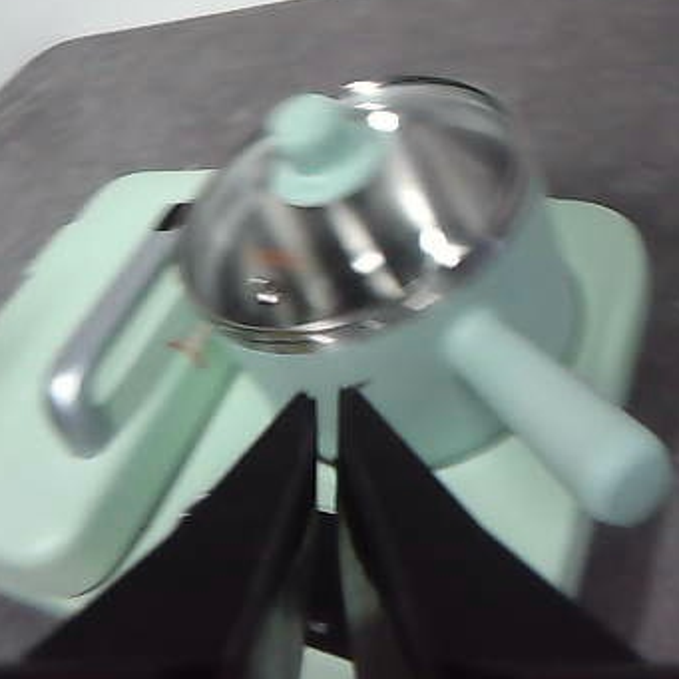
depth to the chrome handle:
39.5 cm
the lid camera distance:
35.3 cm
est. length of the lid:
15.0 cm
